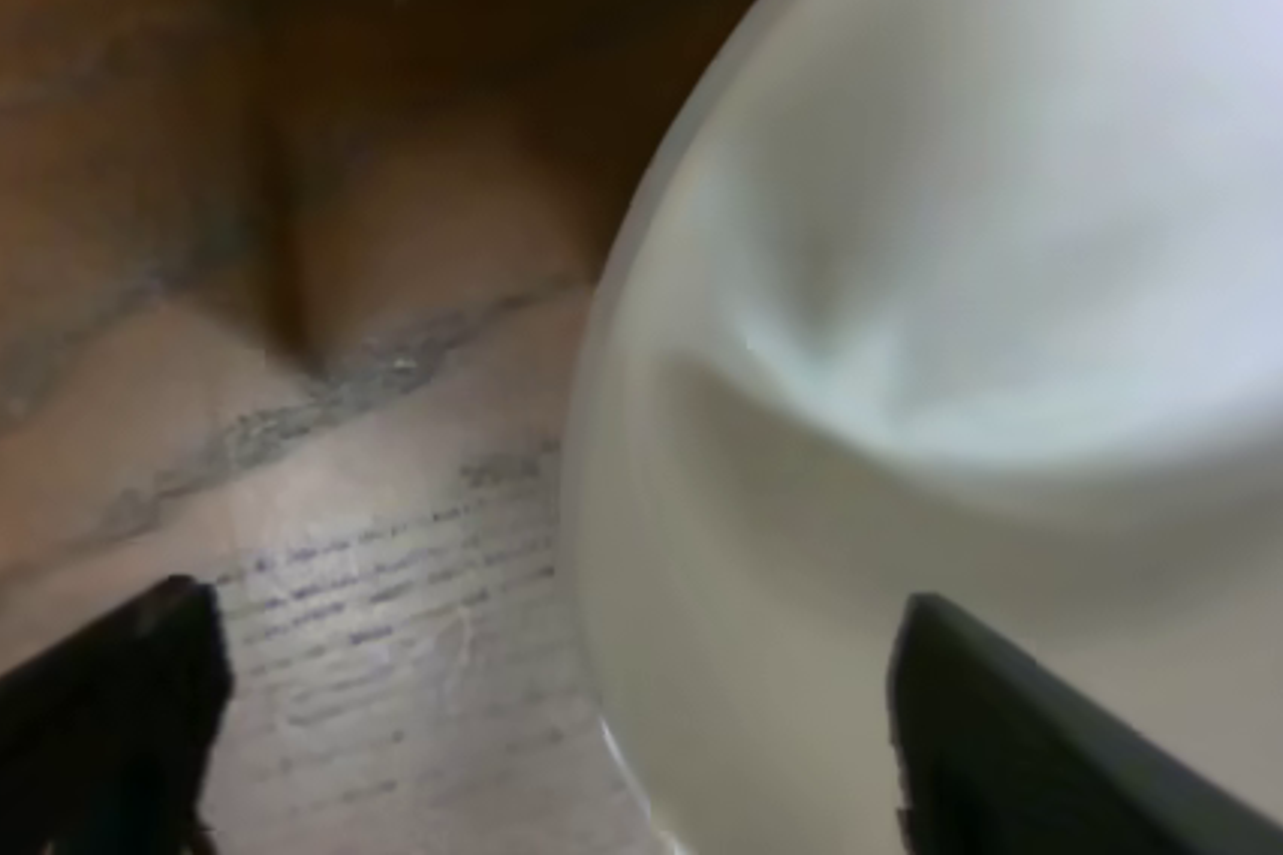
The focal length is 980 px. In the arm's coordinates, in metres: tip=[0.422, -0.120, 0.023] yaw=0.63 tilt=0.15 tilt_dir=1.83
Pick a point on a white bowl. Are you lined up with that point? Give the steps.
White bowl: pixel (1037, 314)
Spot straight below the gripper: (532, 505)
Gap right in the picture ≈ 0.059 m
Gap up in the picture ≈ 0.028 m
Picture right, in the arm's axes = (cos(yaw), sin(yaw)) = (cos(0.63), sin(0.63)) = (0.808, 0.589)
Picture up, in the arm's axes = (-sin(yaw), cos(yaw)) = (-0.589, 0.808)
Move = gap right × picture right + gap up × picture up = 0.059 × (0.808, 0.589) + 0.028 × (-0.589, 0.808) = (0.031, 0.057) m
Goal = tip + move = (0.422, -0.120) + (0.031, 0.057) = (0.453, -0.063) m
Length of the move = √(0.031² + 0.057²) = 0.065 m
Lined up (within 0.02 m)? 0.065 ≥ 0.02, so no
